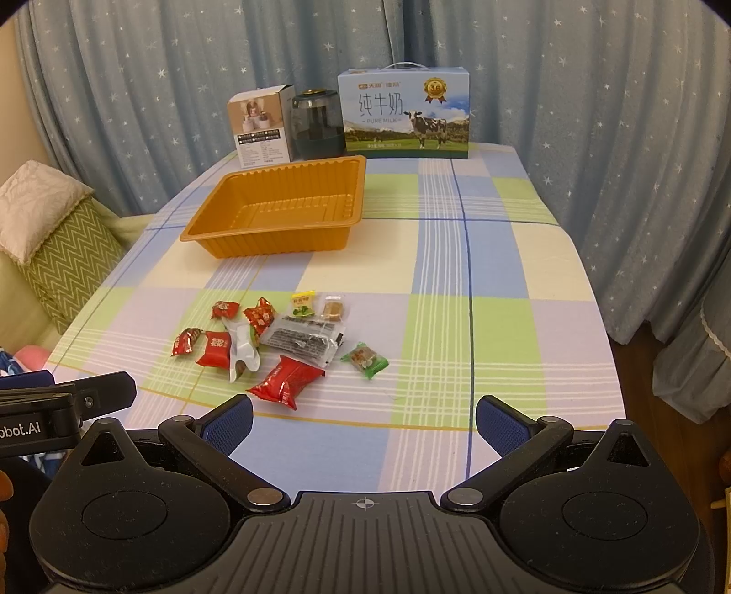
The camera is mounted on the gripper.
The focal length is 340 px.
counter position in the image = 503,256
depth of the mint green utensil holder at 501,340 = no mint green utensil holder in view
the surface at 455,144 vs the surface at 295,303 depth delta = 0.263 meters
